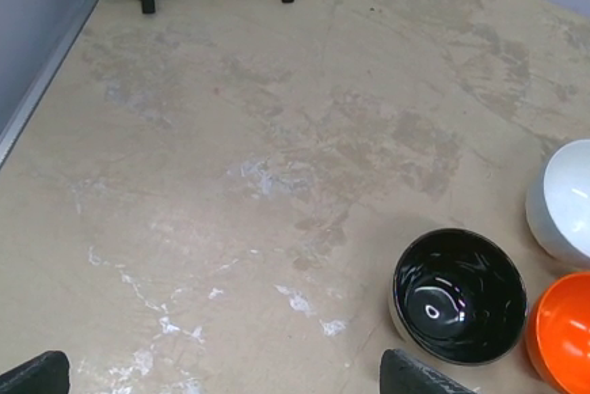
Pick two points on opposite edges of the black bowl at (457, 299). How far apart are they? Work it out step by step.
Actual span ≈ 10.7 cm
Edge pixels: (451, 361), (467, 232)
Span in pixels = √((467 - 451)² + (361 - 232)²) = 130 px
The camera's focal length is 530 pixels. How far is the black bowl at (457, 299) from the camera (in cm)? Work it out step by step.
Depth = focal length × actual span / span in pixels = 530 × 10.7 / 130 = 43.6 cm
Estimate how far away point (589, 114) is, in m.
0.559
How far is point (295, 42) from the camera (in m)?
0.538
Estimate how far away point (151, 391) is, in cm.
42.4
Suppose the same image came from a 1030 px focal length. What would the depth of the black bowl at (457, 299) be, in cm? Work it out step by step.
Depth = focal length × actual span / span in pixels = 1030 × 10.7 / 130 = 84.8 cm
